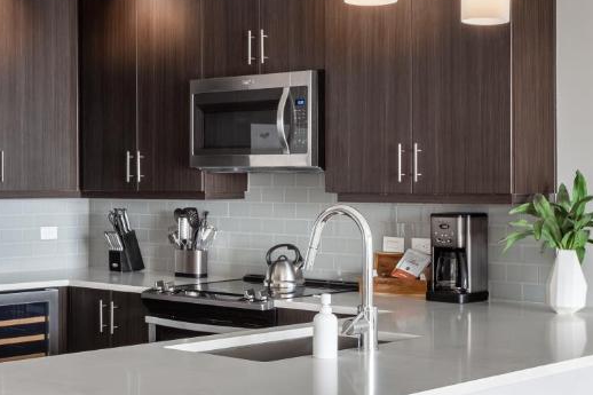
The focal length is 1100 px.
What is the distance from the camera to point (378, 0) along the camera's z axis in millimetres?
2608

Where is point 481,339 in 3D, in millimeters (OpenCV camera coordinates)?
(569, 439, 3466)

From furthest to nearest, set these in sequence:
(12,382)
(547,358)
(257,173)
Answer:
1. (257,173)
2. (547,358)
3. (12,382)

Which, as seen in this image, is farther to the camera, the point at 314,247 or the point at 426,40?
the point at 426,40

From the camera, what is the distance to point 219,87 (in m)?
5.10

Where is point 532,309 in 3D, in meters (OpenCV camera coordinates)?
(0.90, 0.43, 4.28)

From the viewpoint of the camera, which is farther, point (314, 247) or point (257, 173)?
point (257, 173)

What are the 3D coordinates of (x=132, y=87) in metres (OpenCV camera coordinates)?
(-0.84, -0.56, 5.54)

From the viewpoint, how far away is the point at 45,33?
223 inches

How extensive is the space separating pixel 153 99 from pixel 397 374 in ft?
9.78

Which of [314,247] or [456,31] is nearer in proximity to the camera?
[314,247]

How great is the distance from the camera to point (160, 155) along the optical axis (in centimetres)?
543

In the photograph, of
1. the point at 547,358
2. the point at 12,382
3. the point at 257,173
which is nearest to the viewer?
the point at 12,382

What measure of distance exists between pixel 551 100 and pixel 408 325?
1.21m

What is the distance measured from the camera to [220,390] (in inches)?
99.7

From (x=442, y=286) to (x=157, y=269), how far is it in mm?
1999

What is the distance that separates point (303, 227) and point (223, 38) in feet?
3.25

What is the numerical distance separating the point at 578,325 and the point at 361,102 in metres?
1.34

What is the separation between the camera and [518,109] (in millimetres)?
4257

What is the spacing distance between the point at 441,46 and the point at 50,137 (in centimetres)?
229

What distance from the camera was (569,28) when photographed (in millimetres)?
4437

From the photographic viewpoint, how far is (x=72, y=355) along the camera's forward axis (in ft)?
9.86

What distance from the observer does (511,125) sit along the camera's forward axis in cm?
422
